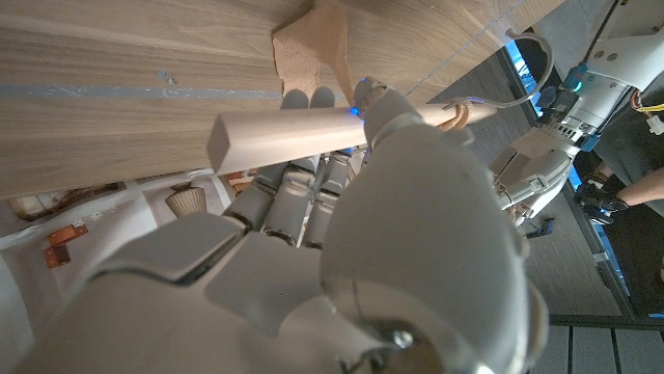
Give me the range from the camera to the point at [586, 309]. Measure in meters. Just the number.
Answer: 1.59
Tell me how far into the scene the point at [591, 302] sits, measured from the camera. Measure in meters. Just the number.
Answer: 1.57
So which is further, the point at [498, 168] or the point at [529, 169]?
Answer: point at [498, 168]
How much more distant than the point at [157, 110] is the point at [560, 202]? Measure in meters. Just the number.
Answer: 1.23
